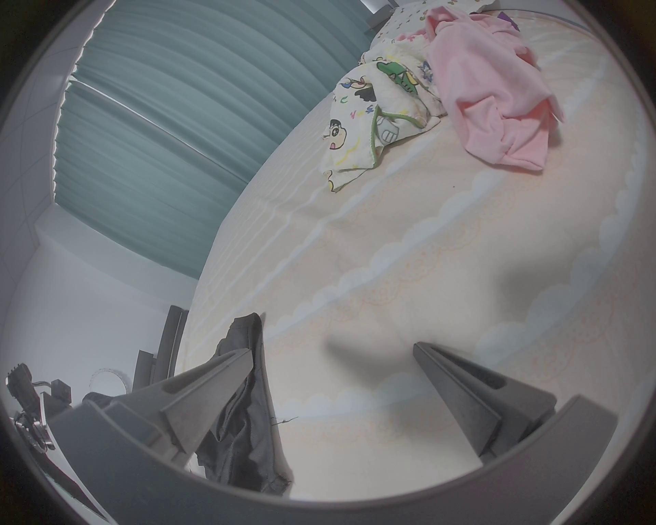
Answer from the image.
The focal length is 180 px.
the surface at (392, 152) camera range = 0.155 meters
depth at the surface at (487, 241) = 0.073 meters
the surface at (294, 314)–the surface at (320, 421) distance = 0.091 meters
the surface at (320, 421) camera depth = 0.093 meters
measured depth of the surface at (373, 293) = 0.112 meters
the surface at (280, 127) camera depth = 1.147 meters
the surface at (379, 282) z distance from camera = 0.112 meters
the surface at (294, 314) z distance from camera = 0.158 meters
